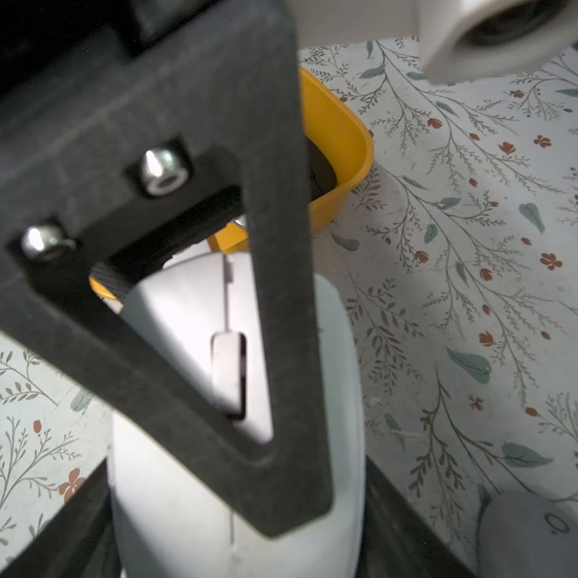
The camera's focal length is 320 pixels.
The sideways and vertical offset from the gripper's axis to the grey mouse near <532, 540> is 0.16 meters to the right and 0.11 meters down.
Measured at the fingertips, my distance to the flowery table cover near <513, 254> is 0.31 meters.
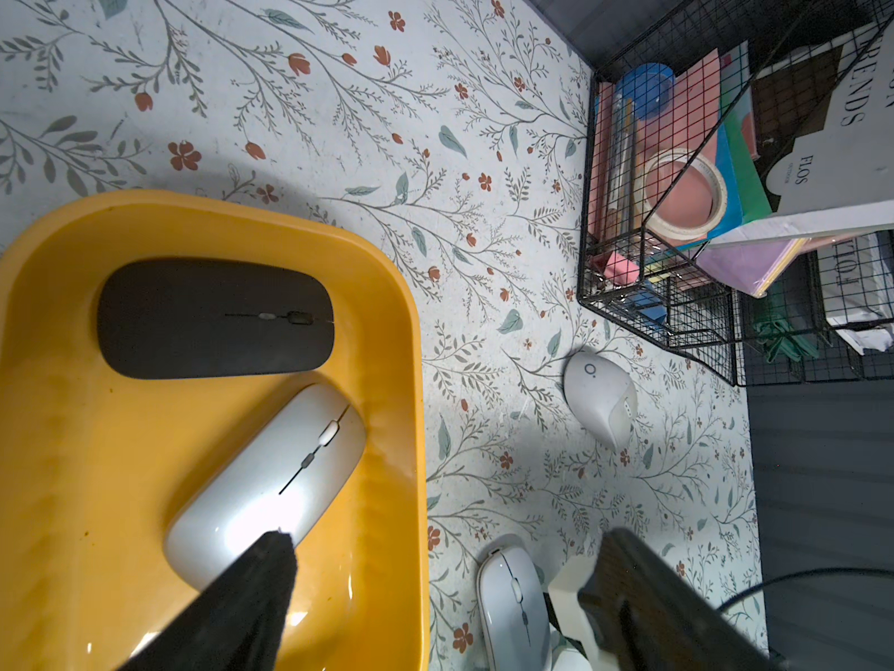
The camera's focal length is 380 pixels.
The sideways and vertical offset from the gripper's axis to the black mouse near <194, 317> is 0.12 meters to the left and 0.01 meters up.
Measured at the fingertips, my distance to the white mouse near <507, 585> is 0.23 meters.
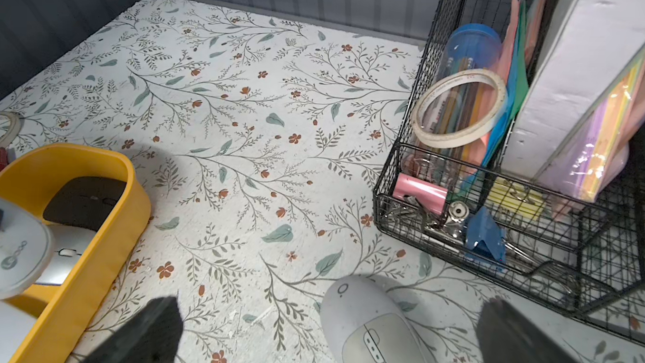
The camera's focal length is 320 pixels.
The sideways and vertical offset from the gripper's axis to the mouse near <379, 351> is 0.03 meters to the right and 0.16 meters down.
